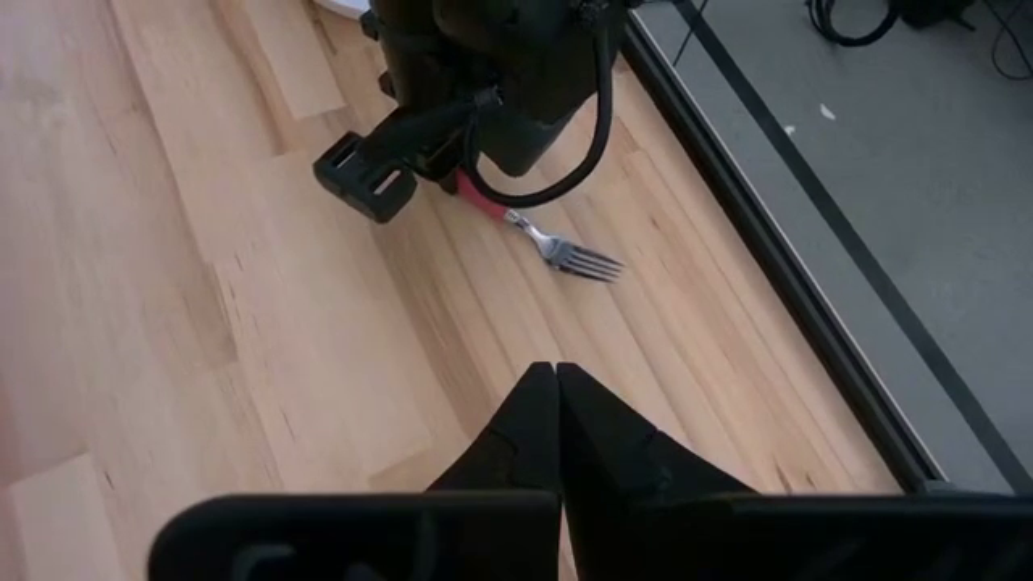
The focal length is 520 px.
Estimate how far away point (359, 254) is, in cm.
37.5
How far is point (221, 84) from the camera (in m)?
0.403
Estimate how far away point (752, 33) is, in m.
1.757
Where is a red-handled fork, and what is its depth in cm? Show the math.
Position in the image: (568, 257)
Endpoints: (458, 191), (612, 280)
Apparent span = sqrt((612 - 458)^2 + (280 - 191)^2) = 178 px
Actual span ≈ 13.7 cm
Depth = focal length * actual span / apparent span = 520 * 13.7 / 178 = 40.0 cm
